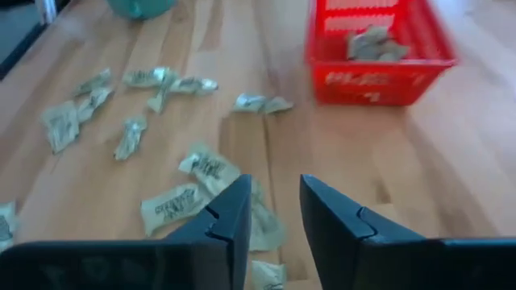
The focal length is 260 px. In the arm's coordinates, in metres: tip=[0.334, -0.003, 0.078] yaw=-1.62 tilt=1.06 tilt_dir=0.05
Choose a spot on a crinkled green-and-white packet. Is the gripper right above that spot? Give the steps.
Crinkled green-and-white packet: at (268, 273)
Going straight down, the gripper lands at: (295, 254)
Offset right in the image ≈ -0.019 m
Offset up in the image ≈ -0.011 m
Image right, in the arm's axes = (cos(yaw), sin(yaw)) = (cos(-1.62), sin(-1.62)) = (-0.049, -0.999)
Image up, in the arm's axes = (-sin(yaw), cos(yaw)) = (0.999, -0.049)
Move = offset right × image right + offset up × image up = -0.019 × (-0.049, -0.999) + (-0.011) × (0.999, -0.049) = (-0.010, 0.020) m
New position = tip + move = (0.334, -0.003) + (-0.010, 0.020) = (0.324, 0.017) m
Distance to move = √((-0.010)² + 0.020²) = 0.022 m
Lined up (within 0.02 m)? 0.022 ≥ 0.02, so no
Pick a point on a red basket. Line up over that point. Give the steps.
Red basket: at (351, 81)
Going straight down, the gripper lands at: (295, 254)
Offset right in the image ≈ 0.062 m
Offset up in the image ≈ 0.127 m
Image right, in the arm's axes = (cos(yaw), sin(yaw)) = (cos(-1.62), sin(-1.62)) = (-0.049, -0.999)
Image up, in the arm's axes = (-sin(yaw), cos(yaw)) = (0.999, -0.049)
Move = offset right × image right + offset up × image up = 0.062 × (-0.049, -0.999) + 0.127 × (0.999, -0.049) = (0.124, -0.068) m
New position = tip + move = (0.334, -0.003) + (0.124, -0.068) = (0.458, -0.071) m
Distance to move = √(0.124² + (-0.068)²) = 0.141 m
Lined up already (within 0.02 m)? 0.141 ≥ 0.02, so no
